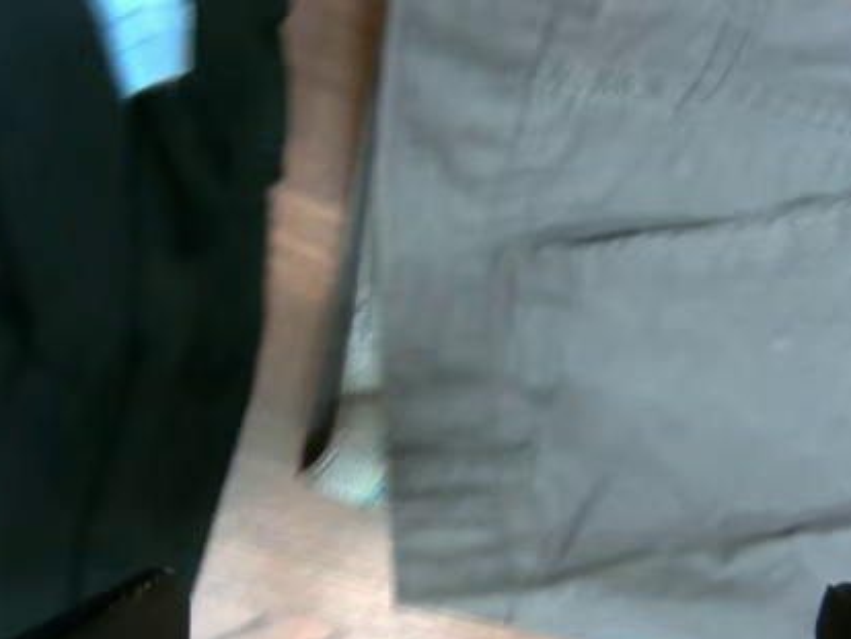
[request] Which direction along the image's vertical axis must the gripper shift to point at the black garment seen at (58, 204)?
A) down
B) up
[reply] B
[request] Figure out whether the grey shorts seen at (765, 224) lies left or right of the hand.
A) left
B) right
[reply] B
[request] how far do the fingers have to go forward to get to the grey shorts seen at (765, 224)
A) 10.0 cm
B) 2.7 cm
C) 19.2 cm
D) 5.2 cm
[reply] C
